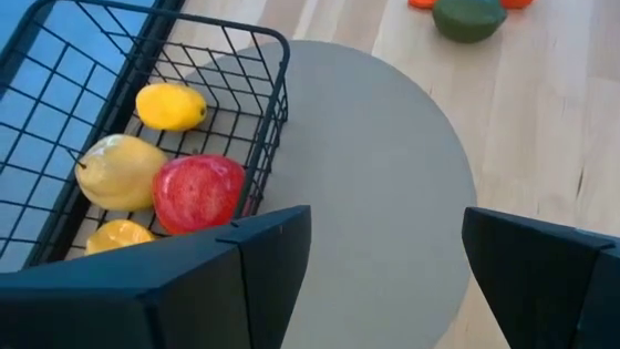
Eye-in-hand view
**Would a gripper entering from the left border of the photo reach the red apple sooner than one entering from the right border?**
Yes.

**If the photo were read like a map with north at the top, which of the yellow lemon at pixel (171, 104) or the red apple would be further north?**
The yellow lemon.

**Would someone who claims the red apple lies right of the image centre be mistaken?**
Yes.

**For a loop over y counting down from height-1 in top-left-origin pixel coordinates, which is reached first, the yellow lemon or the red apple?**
The red apple.

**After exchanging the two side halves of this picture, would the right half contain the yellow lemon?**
Yes.

